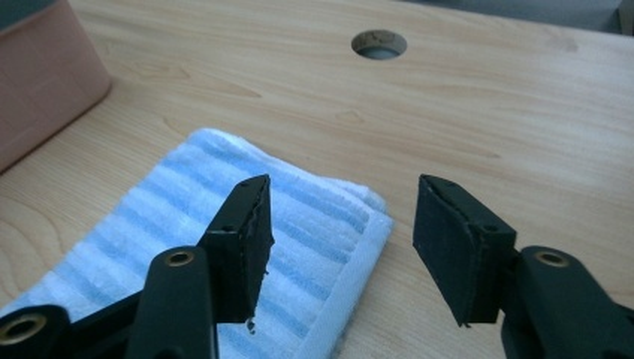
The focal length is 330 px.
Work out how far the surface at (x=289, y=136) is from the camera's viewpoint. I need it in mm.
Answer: approximately 227 mm
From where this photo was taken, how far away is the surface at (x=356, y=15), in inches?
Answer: approximately 12.7 in
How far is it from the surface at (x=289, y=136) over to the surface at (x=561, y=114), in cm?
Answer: approximately 19.1 cm
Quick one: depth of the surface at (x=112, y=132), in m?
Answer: approximately 0.240 m
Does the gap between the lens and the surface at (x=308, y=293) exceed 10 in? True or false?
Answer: false
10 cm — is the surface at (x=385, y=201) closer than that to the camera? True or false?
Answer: false
